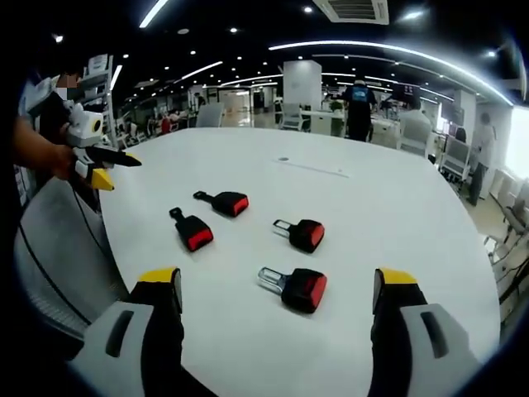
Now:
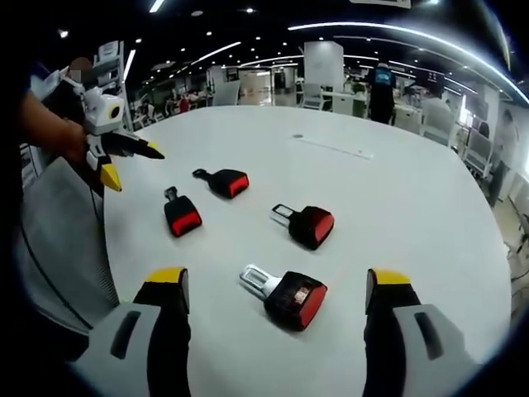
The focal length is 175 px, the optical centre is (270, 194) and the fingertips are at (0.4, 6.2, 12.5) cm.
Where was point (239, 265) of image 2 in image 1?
[254, 269]
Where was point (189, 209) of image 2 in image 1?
[201, 227]
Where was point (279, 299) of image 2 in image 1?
[292, 290]
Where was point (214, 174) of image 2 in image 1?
[216, 196]
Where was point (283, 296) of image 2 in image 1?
[295, 287]
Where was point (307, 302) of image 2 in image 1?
[314, 287]
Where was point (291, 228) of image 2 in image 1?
[291, 238]
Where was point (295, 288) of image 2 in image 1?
[303, 278]
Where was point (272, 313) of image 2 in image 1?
[287, 303]
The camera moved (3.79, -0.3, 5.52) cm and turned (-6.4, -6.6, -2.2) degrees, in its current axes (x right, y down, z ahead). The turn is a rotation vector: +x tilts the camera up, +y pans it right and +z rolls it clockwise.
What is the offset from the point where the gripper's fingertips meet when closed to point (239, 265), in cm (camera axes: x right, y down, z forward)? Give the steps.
In image 1: (254, 269)
Lens distortion: small
Corrected for the turn = (254, 269) rotated by (6.4, 6.6, 2.2) degrees = (272, 246)
Parallax in x = 272 − 239 = 33 px
Pixels from centre = 272 − 270 = 2 px
Depth = (focal length × move right − pixels from centre × move ahead) / parallax = (175 × 3.79 − 2 × 5.52) / 33 = (663.25 − 11.04) / 33 = 652.21 / 33 = 19.8 cm
Right of the camera ≈ -3.8 cm
Down from the camera ≈ 8.7 cm
Offset = (right, down, depth) − fingertips = (-3.8, 8.7, 19.8) − (0.4, 6.2, 12.5) = (-4.2, 2.5, 7.3) cm
Between the fingers? no
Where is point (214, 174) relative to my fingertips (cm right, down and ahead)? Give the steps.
In image 1: (216, 196)
Lens distortion: small
Corrected for the turn = (216, 196) rotated by (6.4, 6.6, 2.2) degrees = (238, 175)
Parallax in x = 238 − 214 = 24 px
Pixels from centre = 238 − 270 = -32 px
Depth = (focal length × move right − pixels from centre × move ahead) / parallax = (175 × 3.79 − (-32) × 5.52) / 24 = (663.25 − (-176.64)) / 24 = 839.89 / 24 = 35.0 cm
Right of the camera ≈ -11.6 cm
Down from the camera ≈ -4.1 cm
Offset = (right, down, depth) − fingertips = (-11.6, -4.1, 35.0) − (0.4, 6.2, 12.5) = (-12.0, -10.3, 22.5) cm
Between the fingers? no
